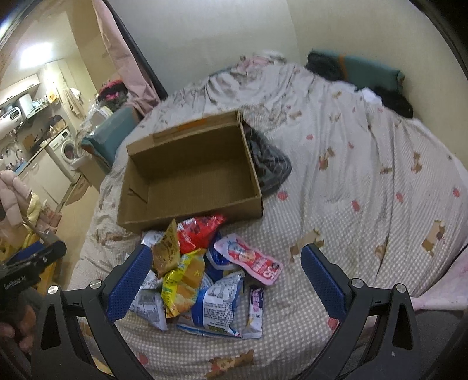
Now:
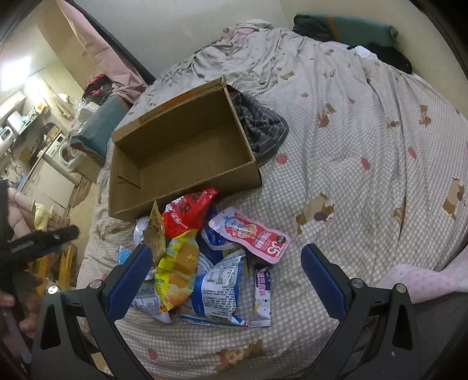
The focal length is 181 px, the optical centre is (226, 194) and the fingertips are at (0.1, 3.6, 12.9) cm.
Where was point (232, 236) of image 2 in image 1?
[233, 259]
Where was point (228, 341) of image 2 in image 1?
[221, 350]
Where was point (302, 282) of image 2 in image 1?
[291, 303]
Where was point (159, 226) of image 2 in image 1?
[175, 242]
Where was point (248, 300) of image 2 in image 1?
[242, 315]
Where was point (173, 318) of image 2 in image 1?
[169, 326]
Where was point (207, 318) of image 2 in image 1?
[204, 328]
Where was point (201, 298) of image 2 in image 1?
[202, 309]
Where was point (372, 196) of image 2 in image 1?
[358, 235]
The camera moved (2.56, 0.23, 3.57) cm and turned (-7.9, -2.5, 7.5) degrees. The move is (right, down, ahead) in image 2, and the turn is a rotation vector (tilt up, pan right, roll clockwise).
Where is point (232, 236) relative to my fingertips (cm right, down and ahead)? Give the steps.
In image 1: (233, 259)
Lens distortion: too large to triangulate
Estimated depth ≈ 23.9 cm
Right of the camera ≈ 0.7 cm
Down from the camera ≈ 5.7 cm
From the fingertips = (right, down, depth) - fingertips = (0.7, 5.7, 23.9) - (0.1, 3.6, 12.9) = (0.6, 2.1, 11.0) cm
Between the fingers? no
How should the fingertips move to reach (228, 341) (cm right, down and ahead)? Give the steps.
In image 1: (221, 350)
Lens distortion: too large to triangulate
Estimated depth ≈ 17.3 cm
Right of the camera ≈ 0.2 cm
Down from the camera ≈ 18.7 cm
From the fingertips = (right, down, depth) - fingertips = (0.2, 18.7, 17.3) - (0.1, 3.6, 12.9) = (0.1, 15.1, 4.4) cm
Between the fingers? no
